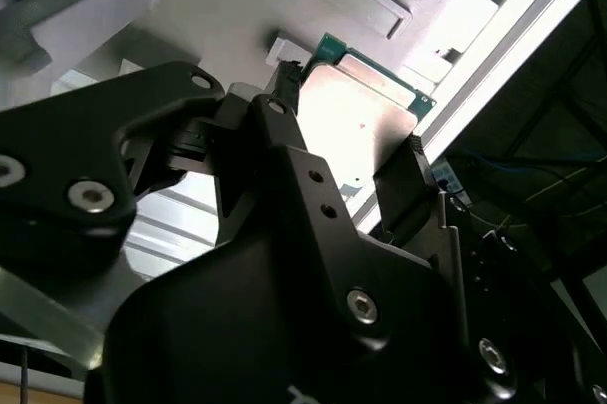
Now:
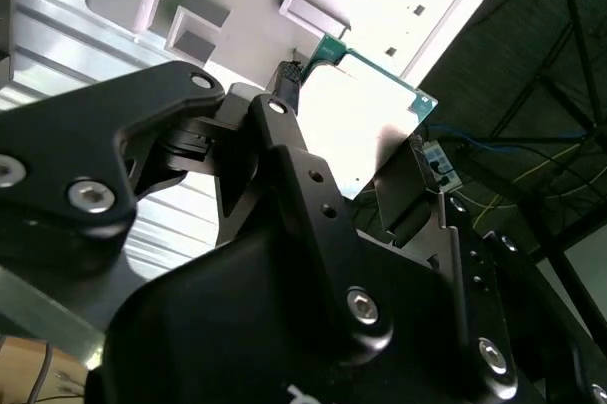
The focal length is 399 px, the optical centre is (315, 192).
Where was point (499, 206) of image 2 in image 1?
[510, 225]
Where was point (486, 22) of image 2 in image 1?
hidden
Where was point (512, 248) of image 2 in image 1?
on the gripper
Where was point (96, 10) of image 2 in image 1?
out of view
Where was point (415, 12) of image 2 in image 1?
[446, 57]
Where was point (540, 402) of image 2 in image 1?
on the gripper
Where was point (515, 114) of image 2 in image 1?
[530, 131]
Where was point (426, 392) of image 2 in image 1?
on the gripper
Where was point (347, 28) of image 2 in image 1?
hidden
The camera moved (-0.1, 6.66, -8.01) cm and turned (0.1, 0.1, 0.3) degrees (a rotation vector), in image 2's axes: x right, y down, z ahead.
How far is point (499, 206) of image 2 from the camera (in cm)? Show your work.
Match in image 1: (510, 225)
Lens distortion: small
Without the rotation = (510, 225) rotated by (-0.1, -0.1, -0.3) degrees = (509, 225)
Parallax in y = 225 − 206 = 19 px
Pixels from centre = 225 − 192 = 33 px
Depth = (focal length × move down − pixels from centre × move ahead) ÷ parallax = (399 × 6.66 − 33 × (-8.01)) ÷ 19 = (2657.34 − (-264.33)) ÷ 19 = 2921.67 ÷ 19 = 153.8 cm
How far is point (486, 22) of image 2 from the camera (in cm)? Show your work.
Match in image 1: hidden, so can't triangulate
Estimated depth ≈ 110.3 cm
